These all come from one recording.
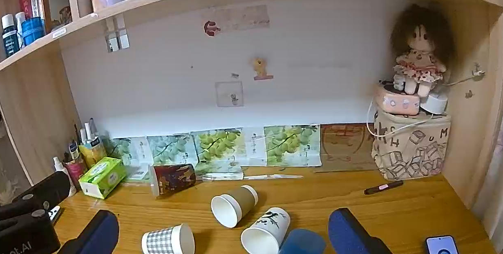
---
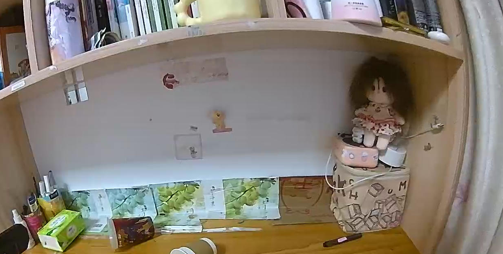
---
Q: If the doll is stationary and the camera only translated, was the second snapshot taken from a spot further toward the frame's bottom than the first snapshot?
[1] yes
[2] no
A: [2] no
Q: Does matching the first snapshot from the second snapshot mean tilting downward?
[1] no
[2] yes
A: [2] yes
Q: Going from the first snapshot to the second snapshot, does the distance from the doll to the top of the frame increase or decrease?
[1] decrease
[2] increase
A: [2] increase
